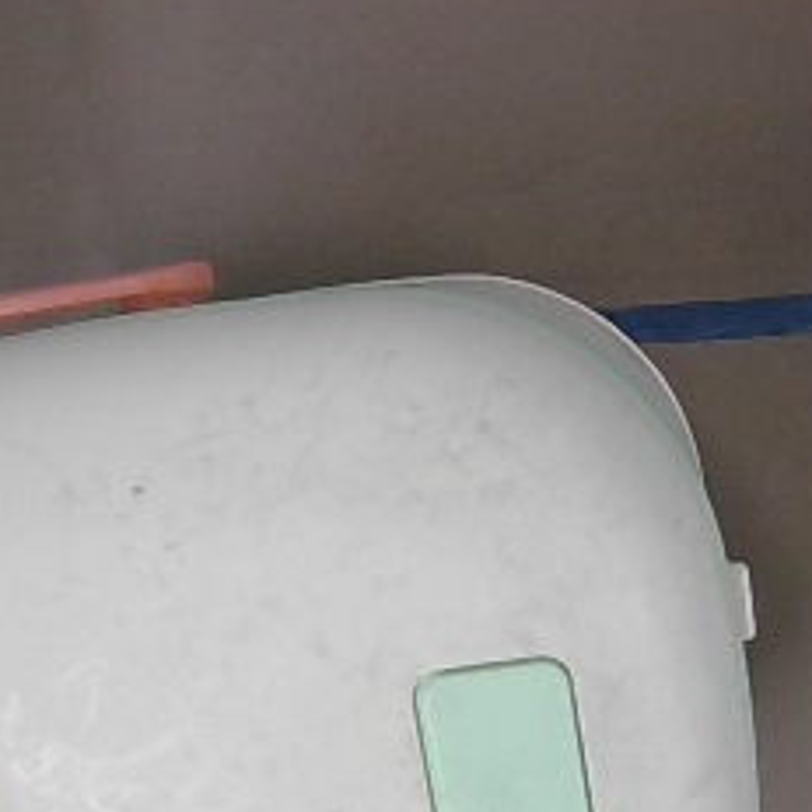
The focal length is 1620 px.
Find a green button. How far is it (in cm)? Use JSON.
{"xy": [502, 750], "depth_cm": 26.4}
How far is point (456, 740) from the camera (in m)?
0.26
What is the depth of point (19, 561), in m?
0.26
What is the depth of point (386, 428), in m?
0.26
